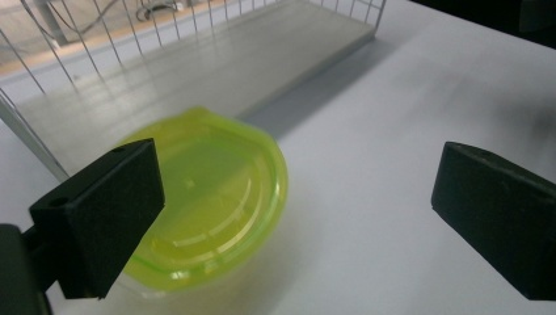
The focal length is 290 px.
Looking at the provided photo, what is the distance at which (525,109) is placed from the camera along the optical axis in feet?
1.03

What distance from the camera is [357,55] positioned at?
371 mm

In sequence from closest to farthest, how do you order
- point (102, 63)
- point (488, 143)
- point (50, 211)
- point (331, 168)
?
point (50, 211) → point (331, 168) → point (488, 143) → point (102, 63)

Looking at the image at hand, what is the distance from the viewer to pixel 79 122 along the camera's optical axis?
0.24 metres

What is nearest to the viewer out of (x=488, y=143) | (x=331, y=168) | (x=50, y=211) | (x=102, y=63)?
(x=50, y=211)

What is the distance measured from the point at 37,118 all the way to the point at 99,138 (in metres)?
0.07

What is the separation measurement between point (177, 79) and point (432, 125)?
26.3 centimetres

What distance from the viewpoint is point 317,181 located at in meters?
0.23

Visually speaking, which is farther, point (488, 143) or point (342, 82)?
point (342, 82)

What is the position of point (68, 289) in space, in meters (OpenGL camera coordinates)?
(-0.045, -0.028, -0.060)

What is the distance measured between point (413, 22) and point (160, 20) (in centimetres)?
38.3

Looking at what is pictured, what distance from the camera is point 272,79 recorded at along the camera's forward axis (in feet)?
0.98

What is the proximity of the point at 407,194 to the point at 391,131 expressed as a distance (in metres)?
0.07

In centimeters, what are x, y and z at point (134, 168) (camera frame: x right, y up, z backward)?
(-3.9, -0.3, -7.7)

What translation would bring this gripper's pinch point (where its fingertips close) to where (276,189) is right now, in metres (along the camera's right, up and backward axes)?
(-0.011, -0.016, -0.046)

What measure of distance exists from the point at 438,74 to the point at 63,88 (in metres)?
0.42

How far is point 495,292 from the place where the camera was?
0.18 metres

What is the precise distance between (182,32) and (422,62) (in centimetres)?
31.7

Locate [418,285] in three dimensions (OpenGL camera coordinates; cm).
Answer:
(9.1, -8.2, -18.2)

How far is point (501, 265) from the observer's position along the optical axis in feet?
0.23

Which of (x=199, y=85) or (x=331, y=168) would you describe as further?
(x=199, y=85)

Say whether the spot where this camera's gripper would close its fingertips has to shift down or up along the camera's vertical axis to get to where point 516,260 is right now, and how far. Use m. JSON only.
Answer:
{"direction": "down", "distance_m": 0.022}

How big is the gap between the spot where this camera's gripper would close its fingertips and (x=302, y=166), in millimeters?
131

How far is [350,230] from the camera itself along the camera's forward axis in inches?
8.09

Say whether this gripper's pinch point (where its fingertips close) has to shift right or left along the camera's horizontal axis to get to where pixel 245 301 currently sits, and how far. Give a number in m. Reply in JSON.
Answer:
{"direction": "left", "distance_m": 0.029}

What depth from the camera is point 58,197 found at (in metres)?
0.06

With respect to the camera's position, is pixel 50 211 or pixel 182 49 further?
pixel 182 49
